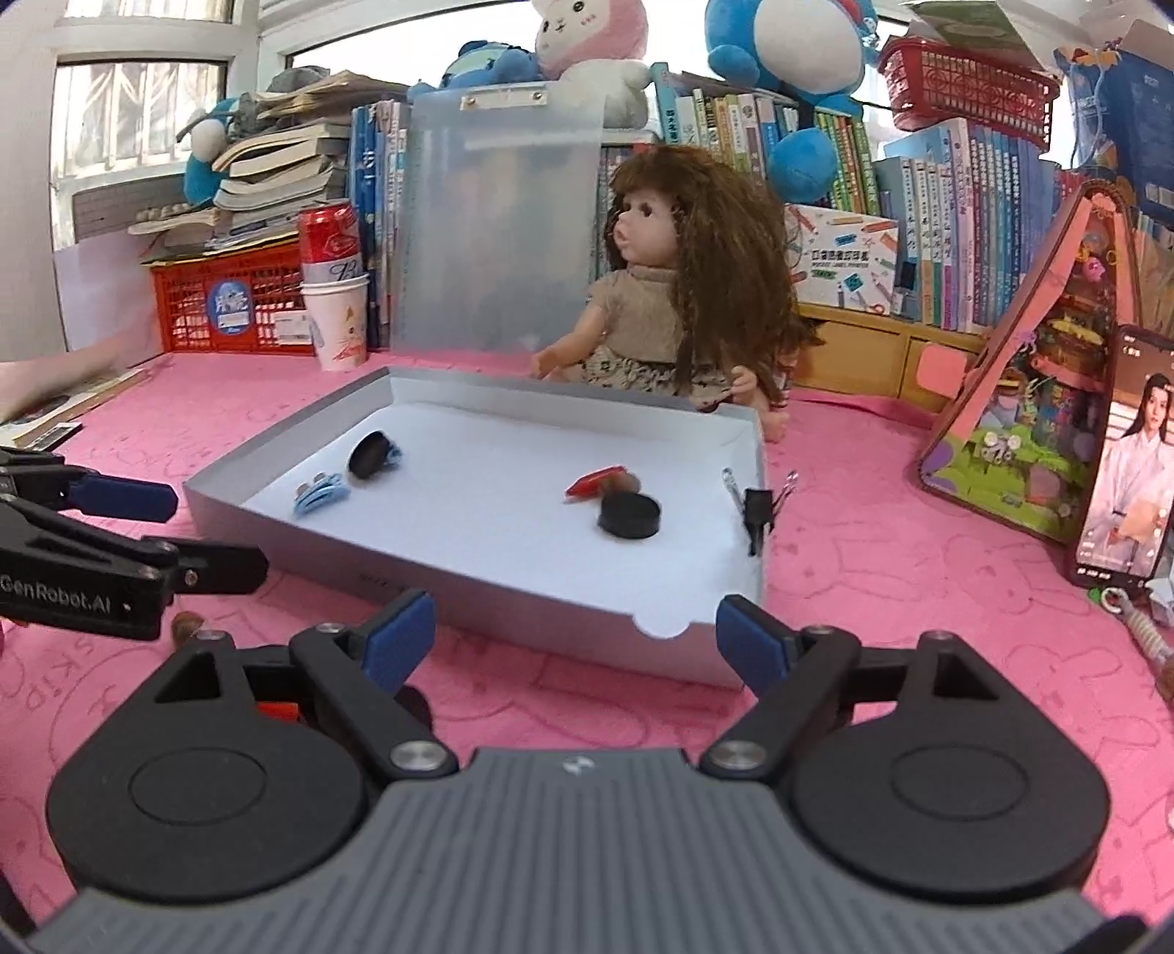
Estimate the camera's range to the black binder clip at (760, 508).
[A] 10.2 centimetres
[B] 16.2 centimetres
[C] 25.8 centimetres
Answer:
[C]
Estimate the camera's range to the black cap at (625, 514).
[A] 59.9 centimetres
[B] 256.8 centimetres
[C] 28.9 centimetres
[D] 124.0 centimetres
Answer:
[C]
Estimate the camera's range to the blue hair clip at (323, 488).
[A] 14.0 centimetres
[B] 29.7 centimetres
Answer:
[B]
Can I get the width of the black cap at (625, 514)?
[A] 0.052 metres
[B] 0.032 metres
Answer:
[B]
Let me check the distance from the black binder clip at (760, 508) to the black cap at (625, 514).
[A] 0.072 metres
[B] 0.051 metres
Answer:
[A]
